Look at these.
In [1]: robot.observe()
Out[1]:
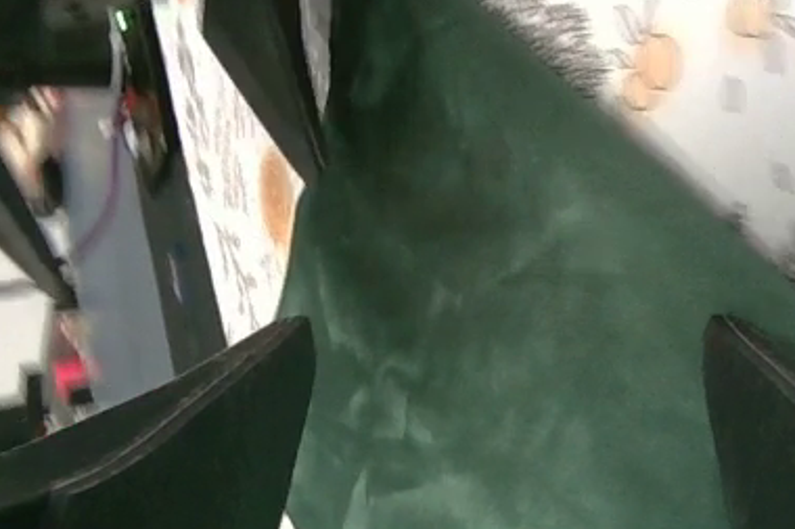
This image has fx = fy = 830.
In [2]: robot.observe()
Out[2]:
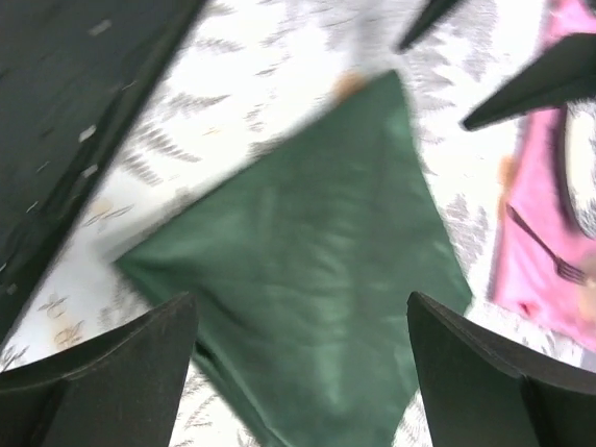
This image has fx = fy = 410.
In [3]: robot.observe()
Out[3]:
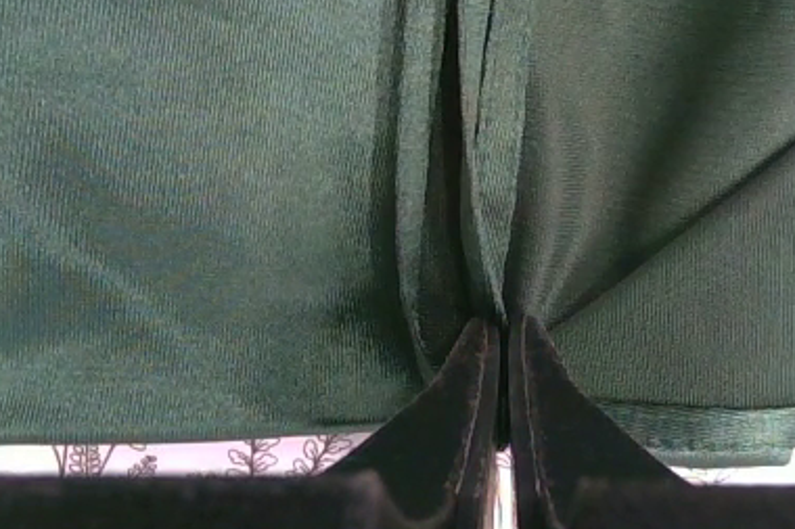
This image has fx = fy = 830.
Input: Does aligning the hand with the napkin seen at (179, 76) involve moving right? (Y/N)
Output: N
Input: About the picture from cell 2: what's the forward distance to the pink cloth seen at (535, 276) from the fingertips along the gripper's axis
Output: 19.9 centimetres
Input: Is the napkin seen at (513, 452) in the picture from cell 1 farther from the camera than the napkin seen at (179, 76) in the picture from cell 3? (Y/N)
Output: Y
